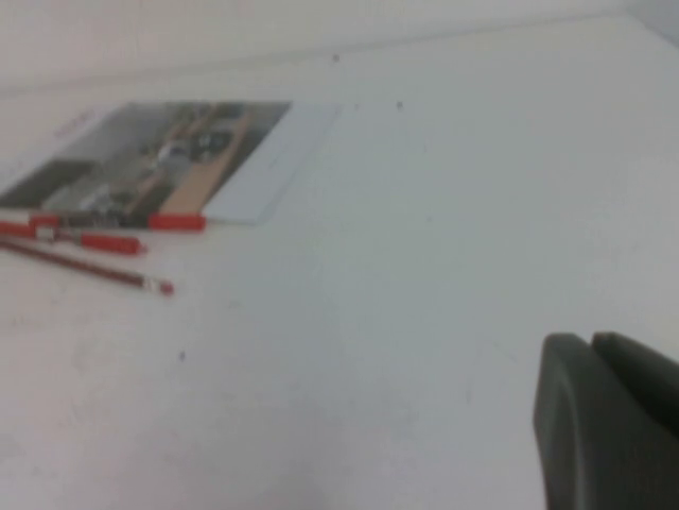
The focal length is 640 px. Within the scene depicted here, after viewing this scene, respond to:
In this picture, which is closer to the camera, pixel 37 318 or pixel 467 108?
pixel 37 318

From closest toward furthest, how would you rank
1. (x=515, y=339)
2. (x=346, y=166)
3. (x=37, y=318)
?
(x=515, y=339), (x=37, y=318), (x=346, y=166)

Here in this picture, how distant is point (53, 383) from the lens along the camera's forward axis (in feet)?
1.134

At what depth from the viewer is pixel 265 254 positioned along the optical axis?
422mm

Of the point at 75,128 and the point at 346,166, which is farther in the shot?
the point at 75,128

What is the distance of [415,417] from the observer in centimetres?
29.6

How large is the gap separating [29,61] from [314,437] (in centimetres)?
66.8

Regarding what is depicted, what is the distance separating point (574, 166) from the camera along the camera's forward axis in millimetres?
466

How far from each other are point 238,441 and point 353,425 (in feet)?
0.177

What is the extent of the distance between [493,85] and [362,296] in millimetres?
329

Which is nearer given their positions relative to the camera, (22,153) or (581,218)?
(581,218)

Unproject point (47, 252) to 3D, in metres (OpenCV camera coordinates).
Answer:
(-0.197, -0.012, 0.451)

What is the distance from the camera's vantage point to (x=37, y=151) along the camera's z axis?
612 millimetres

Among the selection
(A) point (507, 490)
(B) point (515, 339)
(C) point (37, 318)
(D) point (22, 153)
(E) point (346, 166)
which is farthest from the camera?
(D) point (22, 153)

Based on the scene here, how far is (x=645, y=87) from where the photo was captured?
22.10 inches

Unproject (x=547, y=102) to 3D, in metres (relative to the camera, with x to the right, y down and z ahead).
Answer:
(0.190, -0.145, 0.563)

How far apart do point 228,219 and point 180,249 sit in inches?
1.69

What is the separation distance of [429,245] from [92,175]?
31.0 cm

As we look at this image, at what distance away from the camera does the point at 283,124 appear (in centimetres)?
59.3

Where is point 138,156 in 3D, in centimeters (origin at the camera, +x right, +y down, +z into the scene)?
(-17.0, -10.0, 57.3)

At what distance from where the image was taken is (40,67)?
76.8cm

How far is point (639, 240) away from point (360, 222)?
0.173 meters

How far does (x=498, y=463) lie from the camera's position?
27.1cm
